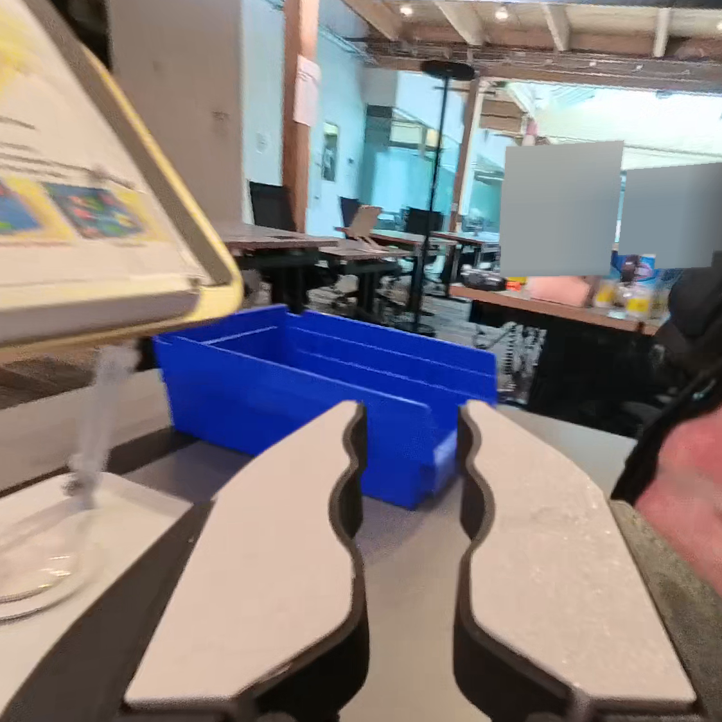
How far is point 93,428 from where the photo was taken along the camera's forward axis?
1.195ft

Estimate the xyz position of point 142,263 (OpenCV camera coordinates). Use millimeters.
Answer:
(-127, -52, 337)

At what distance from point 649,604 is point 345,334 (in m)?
0.591

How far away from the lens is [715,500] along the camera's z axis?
124 mm

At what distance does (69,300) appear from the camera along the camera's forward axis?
25.9 centimetres

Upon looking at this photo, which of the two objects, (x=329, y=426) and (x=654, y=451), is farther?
(x=654, y=451)

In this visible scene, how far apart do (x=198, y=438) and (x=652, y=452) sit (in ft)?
1.484

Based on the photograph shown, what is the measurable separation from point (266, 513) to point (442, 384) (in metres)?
0.520

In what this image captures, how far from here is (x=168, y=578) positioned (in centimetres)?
7.6

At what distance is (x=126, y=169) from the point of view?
0.376 metres

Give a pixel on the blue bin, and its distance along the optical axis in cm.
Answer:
(305, 394), 43.8 cm

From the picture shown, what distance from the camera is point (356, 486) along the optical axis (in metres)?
0.097

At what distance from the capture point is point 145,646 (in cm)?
6.5

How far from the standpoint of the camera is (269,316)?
0.657 metres

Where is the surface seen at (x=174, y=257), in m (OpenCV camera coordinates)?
(-0.117, -0.060, 0.362)

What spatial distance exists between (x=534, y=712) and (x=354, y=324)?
591mm

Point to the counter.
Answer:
[552, 433]
